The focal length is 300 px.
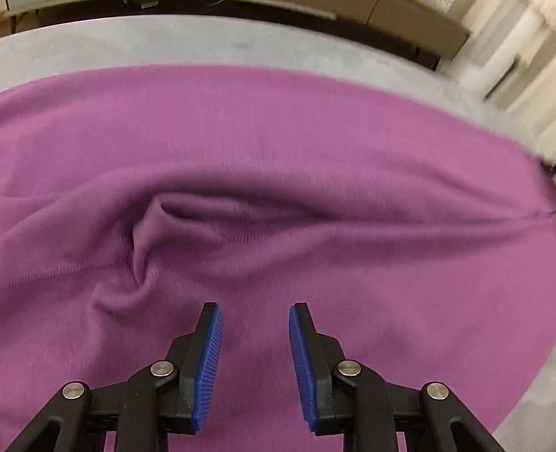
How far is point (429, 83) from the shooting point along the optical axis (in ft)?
1.22

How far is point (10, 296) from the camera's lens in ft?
0.36

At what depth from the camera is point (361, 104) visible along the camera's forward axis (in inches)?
10.02

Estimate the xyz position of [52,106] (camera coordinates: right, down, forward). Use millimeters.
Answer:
(-173, -96, 171)

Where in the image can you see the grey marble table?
(161, 46)

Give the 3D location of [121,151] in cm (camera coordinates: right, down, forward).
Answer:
(-9.9, -4.9, 16.9)

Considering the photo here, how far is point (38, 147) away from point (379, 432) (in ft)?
0.78

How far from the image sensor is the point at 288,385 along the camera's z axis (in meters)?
0.14

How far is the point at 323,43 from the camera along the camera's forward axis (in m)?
0.33

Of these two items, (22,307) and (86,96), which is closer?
(22,307)

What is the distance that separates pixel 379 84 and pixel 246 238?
27.1 centimetres

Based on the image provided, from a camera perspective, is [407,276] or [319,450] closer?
[319,450]

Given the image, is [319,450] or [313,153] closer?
[319,450]

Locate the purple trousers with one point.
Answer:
(259, 158)

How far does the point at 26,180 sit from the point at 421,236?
0.900 feet

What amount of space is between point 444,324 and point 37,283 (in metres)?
0.26

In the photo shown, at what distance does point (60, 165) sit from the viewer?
15.3 cm

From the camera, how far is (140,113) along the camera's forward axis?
187 millimetres

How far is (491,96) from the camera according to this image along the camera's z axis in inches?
56.22
